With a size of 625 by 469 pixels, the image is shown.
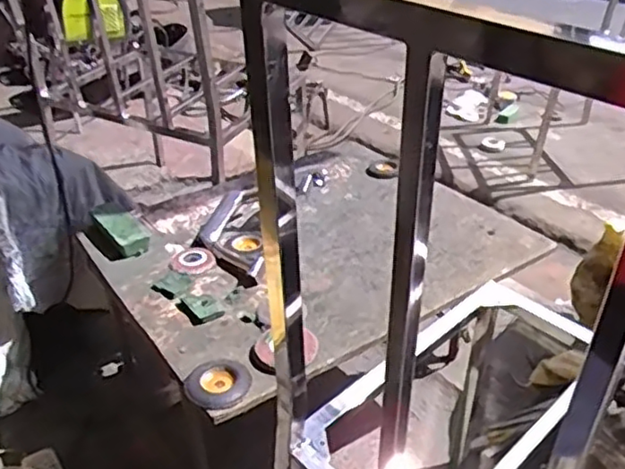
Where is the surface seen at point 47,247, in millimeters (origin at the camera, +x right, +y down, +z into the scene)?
(-567, 28, 1363)

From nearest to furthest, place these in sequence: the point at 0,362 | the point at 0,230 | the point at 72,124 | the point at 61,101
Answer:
the point at 0,230
the point at 0,362
the point at 61,101
the point at 72,124

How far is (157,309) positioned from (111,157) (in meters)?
1.561

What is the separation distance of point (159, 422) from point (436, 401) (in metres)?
0.627

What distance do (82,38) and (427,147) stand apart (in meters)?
2.614

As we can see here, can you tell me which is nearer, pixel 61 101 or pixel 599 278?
pixel 599 278

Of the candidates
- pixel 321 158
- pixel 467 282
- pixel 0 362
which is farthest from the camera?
pixel 321 158

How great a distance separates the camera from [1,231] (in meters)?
1.244

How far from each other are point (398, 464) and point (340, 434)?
0.443 ft

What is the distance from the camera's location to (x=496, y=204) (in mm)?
2552

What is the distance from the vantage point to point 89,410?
4.263 ft

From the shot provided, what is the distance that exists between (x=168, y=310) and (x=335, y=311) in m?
0.285

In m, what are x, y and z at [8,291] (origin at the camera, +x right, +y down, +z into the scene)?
(-0.627, 0.117, 1.311)

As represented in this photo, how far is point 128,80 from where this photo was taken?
2536mm

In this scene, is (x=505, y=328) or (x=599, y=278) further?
(x=505, y=328)

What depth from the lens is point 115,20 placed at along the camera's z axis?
8.337 ft

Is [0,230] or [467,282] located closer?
[467,282]

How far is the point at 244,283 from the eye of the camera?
1153 mm

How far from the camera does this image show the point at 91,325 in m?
1.531

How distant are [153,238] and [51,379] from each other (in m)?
0.510

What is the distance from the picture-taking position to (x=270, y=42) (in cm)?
48.6

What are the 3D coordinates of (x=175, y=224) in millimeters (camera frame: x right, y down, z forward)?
(-294, -22, 1370)

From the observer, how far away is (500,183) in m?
2.624
